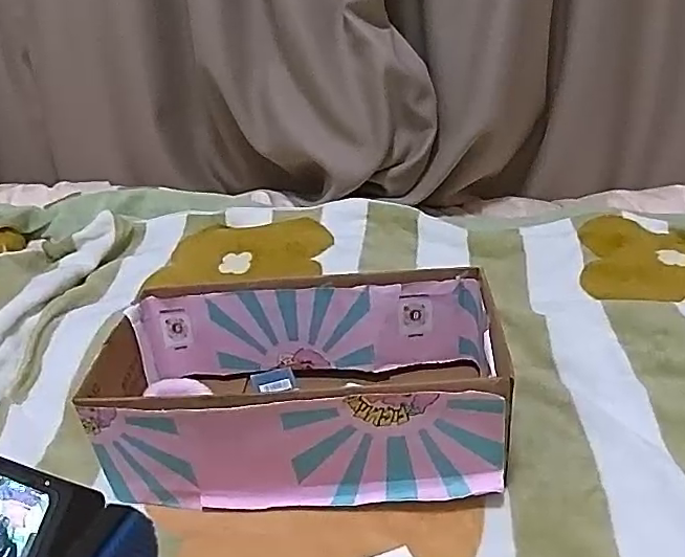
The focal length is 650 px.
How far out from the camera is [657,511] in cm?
37.2

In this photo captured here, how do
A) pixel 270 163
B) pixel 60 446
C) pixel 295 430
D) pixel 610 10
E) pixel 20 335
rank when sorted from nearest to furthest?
pixel 295 430 → pixel 60 446 → pixel 20 335 → pixel 610 10 → pixel 270 163

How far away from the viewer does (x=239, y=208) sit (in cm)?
94.5

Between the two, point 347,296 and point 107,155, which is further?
point 107,155

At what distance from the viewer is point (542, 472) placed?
424 millimetres

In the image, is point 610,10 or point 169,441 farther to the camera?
point 610,10

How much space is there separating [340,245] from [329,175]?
18.1 cm

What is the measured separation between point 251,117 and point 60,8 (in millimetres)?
431

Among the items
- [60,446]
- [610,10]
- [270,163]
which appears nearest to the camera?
[60,446]

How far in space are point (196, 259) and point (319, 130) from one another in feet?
0.918

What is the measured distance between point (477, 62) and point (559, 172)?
0.796 ft

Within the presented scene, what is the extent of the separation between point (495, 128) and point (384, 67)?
0.188m

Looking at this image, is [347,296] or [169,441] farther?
[347,296]

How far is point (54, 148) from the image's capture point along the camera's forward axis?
1.098m

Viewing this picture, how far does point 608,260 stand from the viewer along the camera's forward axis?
702mm

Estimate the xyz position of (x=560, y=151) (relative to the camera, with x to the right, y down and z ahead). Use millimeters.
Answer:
(346, -209, 971)

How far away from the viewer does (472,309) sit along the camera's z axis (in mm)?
528

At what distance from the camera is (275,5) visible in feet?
2.917

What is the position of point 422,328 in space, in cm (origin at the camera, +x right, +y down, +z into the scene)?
(6.8, 4.2, 53.9)

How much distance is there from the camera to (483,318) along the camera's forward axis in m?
0.487

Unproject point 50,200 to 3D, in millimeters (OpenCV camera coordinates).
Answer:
(-483, -133, 971)

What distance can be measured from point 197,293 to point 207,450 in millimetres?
168

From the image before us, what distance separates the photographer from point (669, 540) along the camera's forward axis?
1.151 feet
